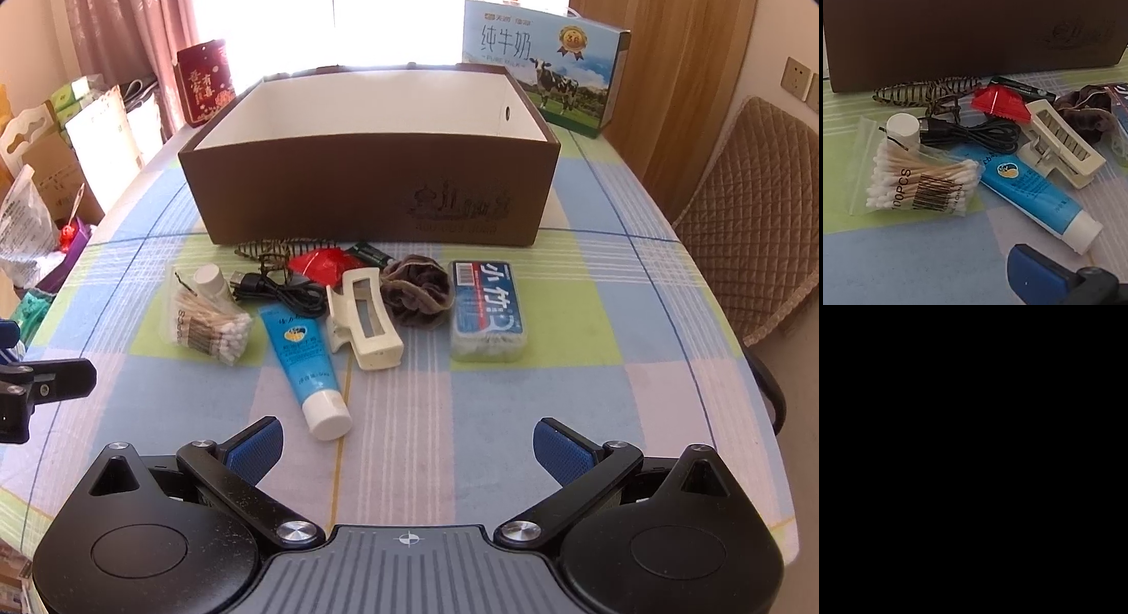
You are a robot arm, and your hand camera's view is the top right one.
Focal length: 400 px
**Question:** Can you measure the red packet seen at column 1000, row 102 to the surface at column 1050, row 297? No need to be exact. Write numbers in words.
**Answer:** twenty-four centimetres

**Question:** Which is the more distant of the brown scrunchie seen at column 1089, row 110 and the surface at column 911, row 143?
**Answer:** the brown scrunchie seen at column 1089, row 110

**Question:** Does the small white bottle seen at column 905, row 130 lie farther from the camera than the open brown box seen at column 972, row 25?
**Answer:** no

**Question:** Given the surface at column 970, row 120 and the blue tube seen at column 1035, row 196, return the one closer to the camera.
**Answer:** the blue tube seen at column 1035, row 196

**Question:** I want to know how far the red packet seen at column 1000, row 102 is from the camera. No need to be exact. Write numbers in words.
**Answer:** thirty-four centimetres

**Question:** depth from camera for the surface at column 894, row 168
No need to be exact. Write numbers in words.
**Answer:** twenty-seven centimetres

